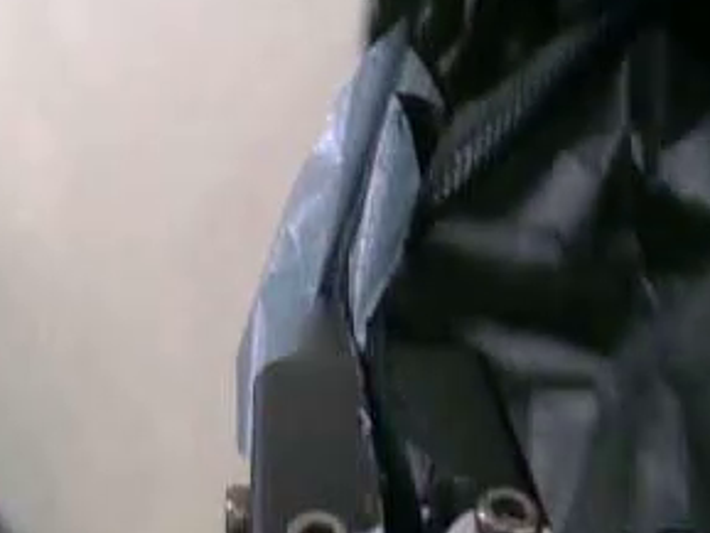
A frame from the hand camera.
The distance separating the surface at (315, 337) and the surface at (259, 99) is roughly 38.8 cm.
The distance separating the surface at (121, 502) and the surface at (99, 89) is roughly 25.3 cm.
The distance separating the surface at (278, 1) and the surface at (47, 494) is roughly 41.4 cm.
